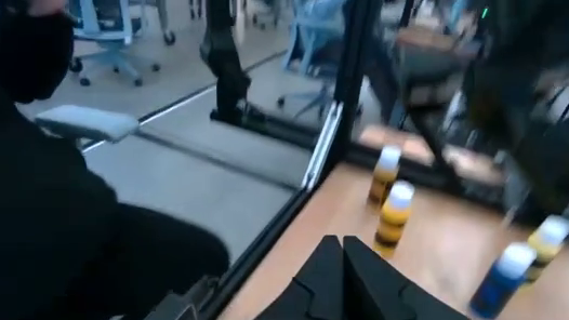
What would the white cap at pixel (x=519, y=254) measure tip to tip? Report lengths in inches. Just the number. -> 1.6
Okay, and how long is the blue bottle? Report lengths in inches. Just the number. -> 3.9
At what distance from the camera does the blue bottle appear? Report lengths in inches. Just the number. -> 14.6
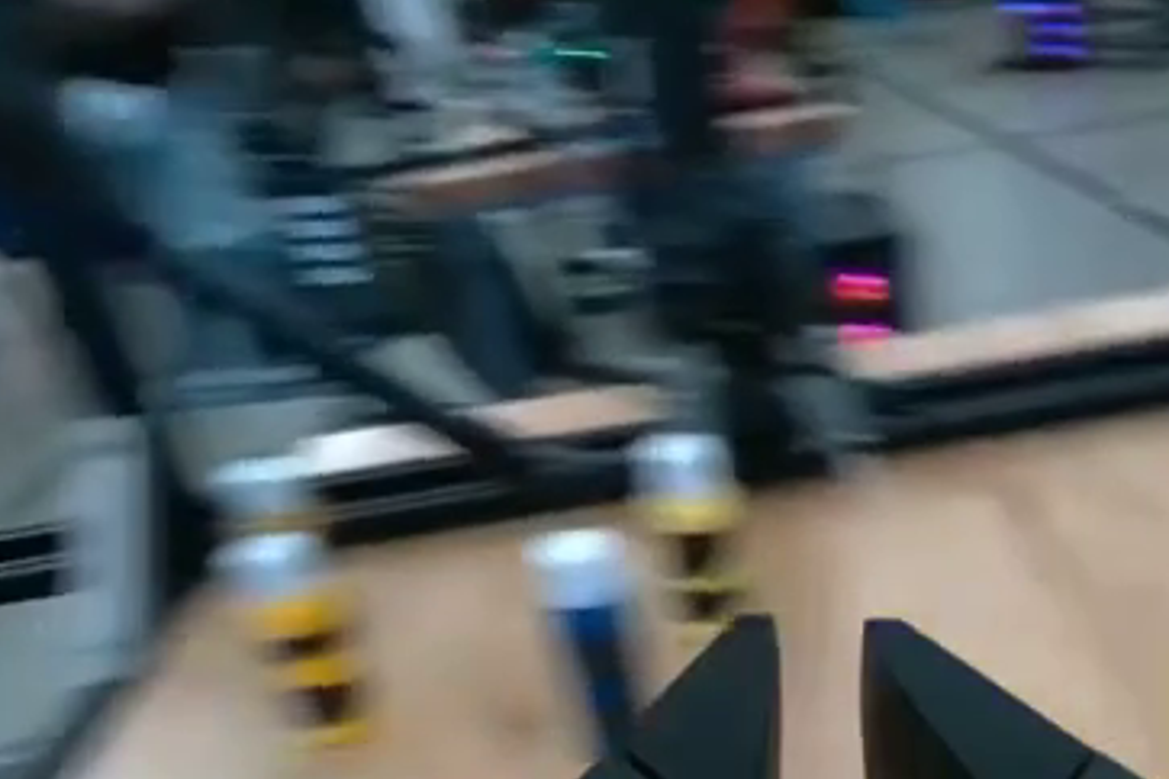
At what distance from the camera does the small yellow bottle at pixel (x=278, y=571) appear? Report lengths in inches. Just the number. -> 17.3
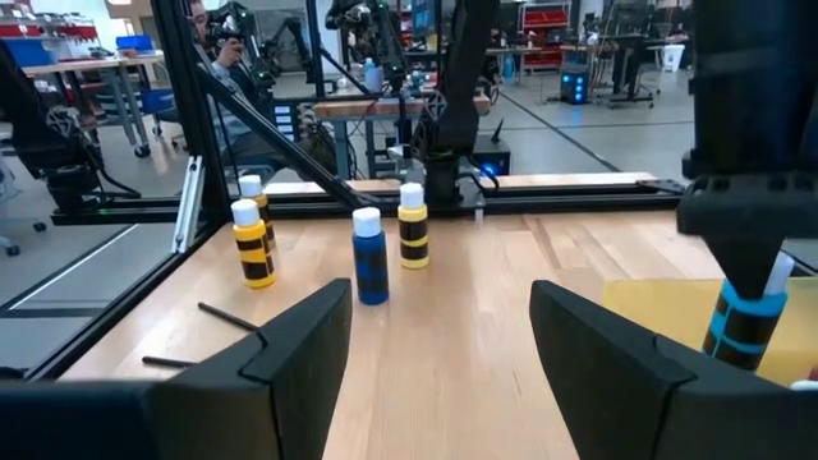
At what distance from the camera does the small yellow bottle at pixel (x=248, y=224) appear? Report lengths in inches. Just the number. -> 17.8
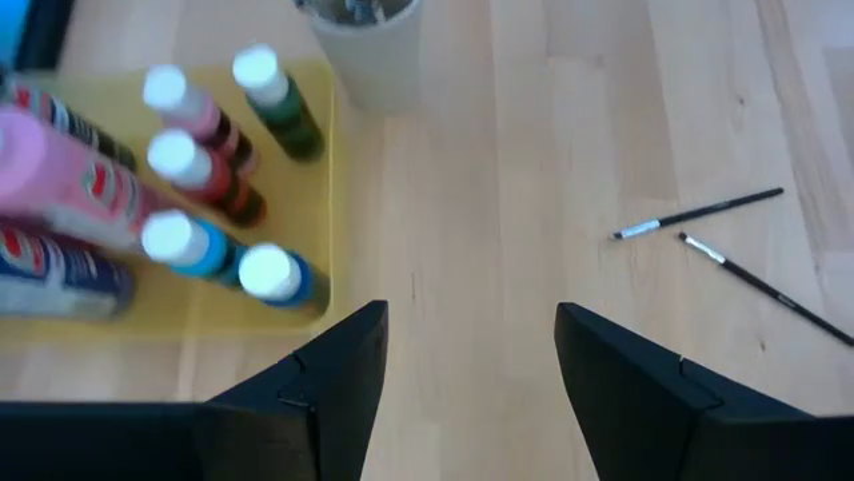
At what distance from the camera does the white cap at pixel (x=259, y=75) appear? Report lengths in inches. Just the number. -> 10.0
